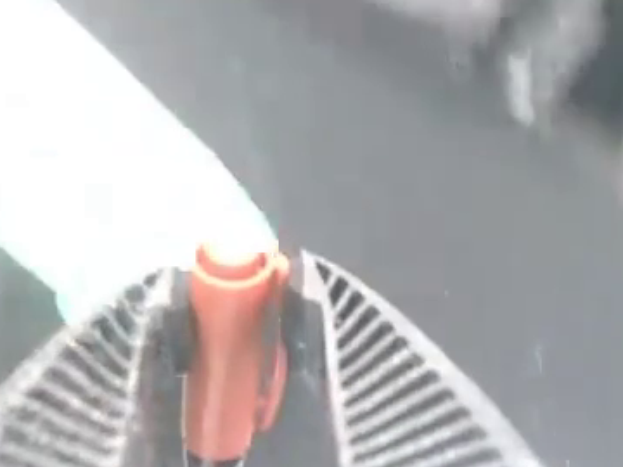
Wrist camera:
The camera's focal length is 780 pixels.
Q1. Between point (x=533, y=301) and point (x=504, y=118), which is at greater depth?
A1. point (x=504, y=118)

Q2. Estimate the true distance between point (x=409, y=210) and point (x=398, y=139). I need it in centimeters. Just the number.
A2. 5.3

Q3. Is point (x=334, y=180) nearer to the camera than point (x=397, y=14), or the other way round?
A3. point (x=334, y=180)

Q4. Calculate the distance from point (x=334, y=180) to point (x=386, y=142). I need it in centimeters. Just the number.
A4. 5.0

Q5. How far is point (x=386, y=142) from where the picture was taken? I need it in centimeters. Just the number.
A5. 45.6

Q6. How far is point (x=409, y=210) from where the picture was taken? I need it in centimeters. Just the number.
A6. 43.0

